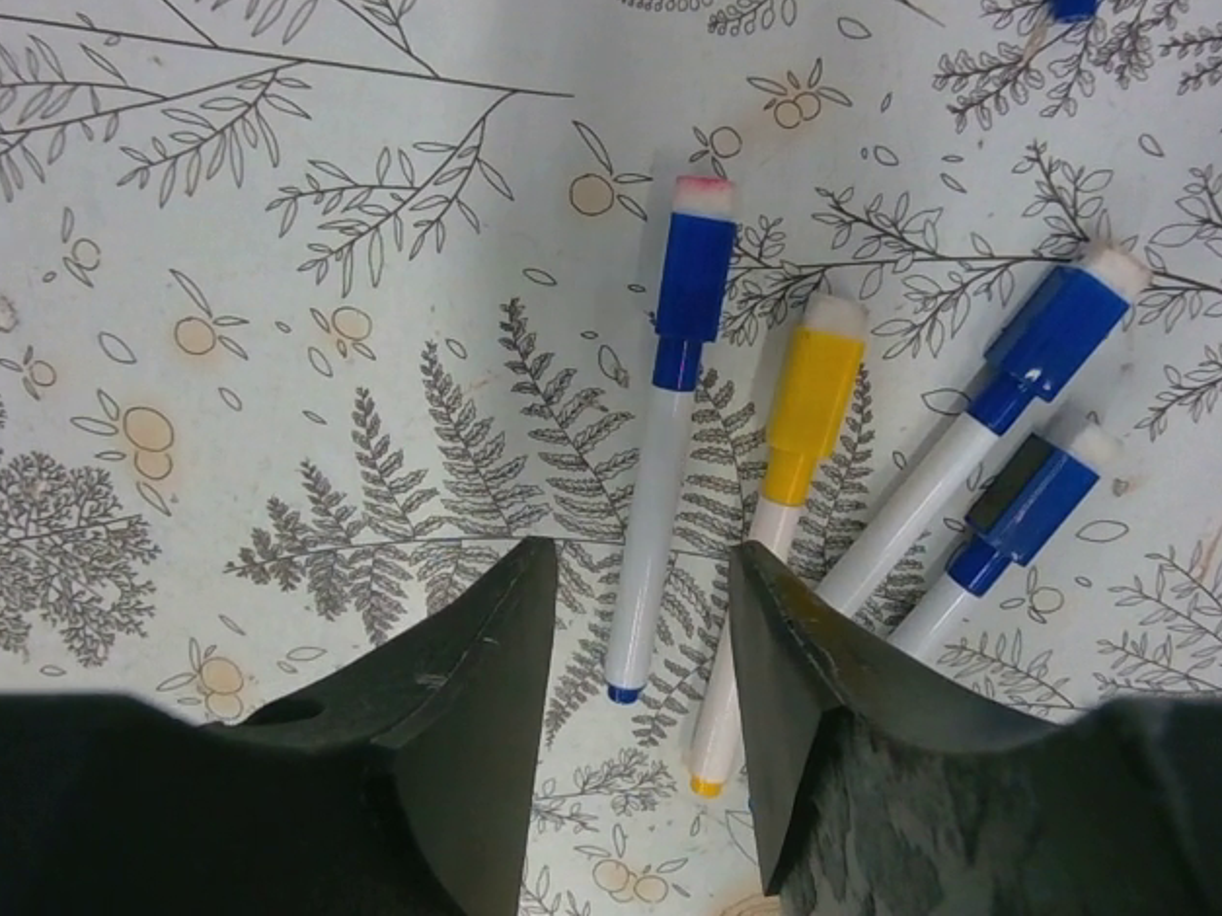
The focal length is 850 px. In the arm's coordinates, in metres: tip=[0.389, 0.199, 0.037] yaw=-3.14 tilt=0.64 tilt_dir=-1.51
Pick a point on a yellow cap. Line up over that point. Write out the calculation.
Yellow cap: pixel (829, 342)
Where the gripper would land: (648, 513)
Gap right in the picture ≈ 0.034 m
Gap up in the picture ≈ 0.036 m
Picture right, in the arm's axes = (cos(yaw), sin(yaw)) = (cos(-3.14), sin(-3.14)) = (-1.000, -0.002)
Picture up, in the arm's axes = (-sin(yaw), cos(yaw)) = (0.002, -1.000)
Move = gap right × picture right + gap up × picture up = 0.034 × (-1.000, -0.002) + 0.036 × (0.002, -1.000) = (-0.034, -0.036) m
New position = tip + move = (0.389, 0.199) + (-0.034, -0.036) = (0.355, 0.163) m
Distance to move = √((-0.034)² + (-0.036)²) = 0.050 m
Lined up to begin with (within 0.02 m)? 0.050 ≥ 0.02, so no
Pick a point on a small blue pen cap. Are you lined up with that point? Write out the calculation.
Small blue pen cap: pixel (702, 203)
Where the gripper would land: (648, 513)
Gap right in the picture ≈ 0.010 m
Gap up in the picture ≈ 0.061 m
Picture right, in the arm's axes = (cos(yaw), sin(yaw)) = (cos(-3.14), sin(-3.14)) = (-1.000, -0.002)
Picture up, in the arm's axes = (-sin(yaw), cos(yaw)) = (0.002, -1.000)
Move = gap right × picture right + gap up × picture up = 0.010 × (-1.000, -0.002) + 0.061 × (0.002, -1.000) = (-0.010, -0.061) m
New position = tip + move = (0.389, 0.199) + (-0.010, -0.061) = (0.379, 0.138) m
Distance to move = √((-0.010)² + (-0.061)²) = 0.062 m
Lined up (within 0.02 m)? 0.062 ≥ 0.02, so no
